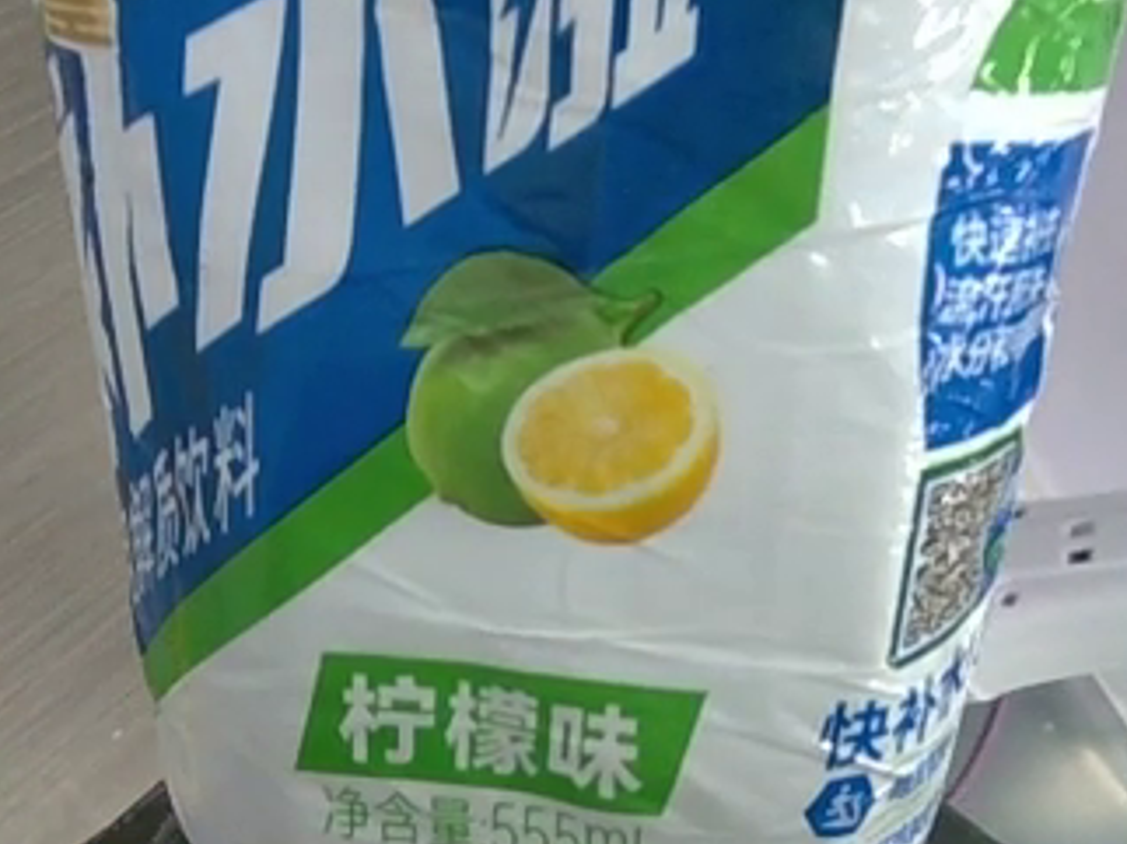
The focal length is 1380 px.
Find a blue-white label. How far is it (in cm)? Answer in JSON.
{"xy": [1009, 194], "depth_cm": 6.9}
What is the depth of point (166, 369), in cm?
7.7
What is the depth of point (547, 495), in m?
0.073
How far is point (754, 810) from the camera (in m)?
0.082
